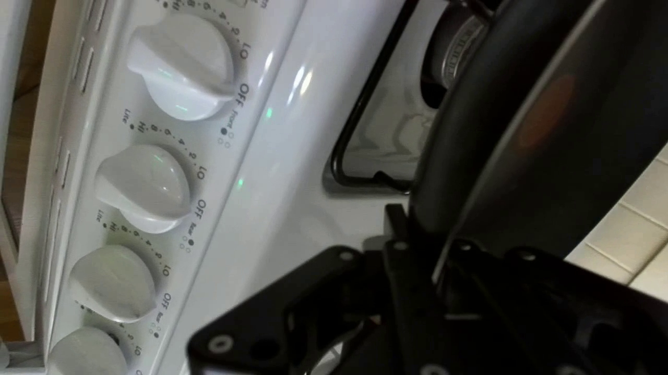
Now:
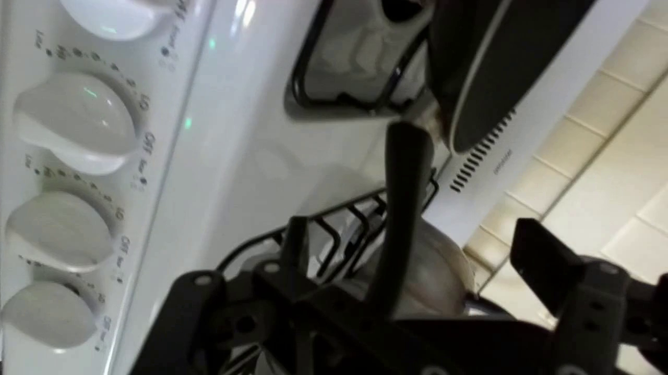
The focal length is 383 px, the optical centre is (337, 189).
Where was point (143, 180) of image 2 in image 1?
[190, 241]
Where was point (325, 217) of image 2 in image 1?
hidden
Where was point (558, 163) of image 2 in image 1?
[619, 252]
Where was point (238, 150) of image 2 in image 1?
[277, 220]
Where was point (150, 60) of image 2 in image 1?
[210, 138]
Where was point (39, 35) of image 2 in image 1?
[126, 112]
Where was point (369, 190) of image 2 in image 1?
hidden
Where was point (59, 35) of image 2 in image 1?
[142, 114]
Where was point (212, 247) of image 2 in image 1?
hidden
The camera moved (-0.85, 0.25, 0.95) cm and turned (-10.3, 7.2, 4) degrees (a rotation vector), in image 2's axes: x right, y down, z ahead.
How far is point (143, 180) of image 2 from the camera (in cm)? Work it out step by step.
In image 1: (190, 241)
Lens distortion: small
Corrected for the turn = (190, 241) rotated by (10.3, -7.2, -4) degrees = (135, 185)
Disparity in x = 135 - 143 = -8 px, too small to triangulate
Depth ≈ 20.3 cm
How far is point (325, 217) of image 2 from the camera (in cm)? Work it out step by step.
In image 1: hidden, so can't triangulate
Depth ≈ 34.4 cm
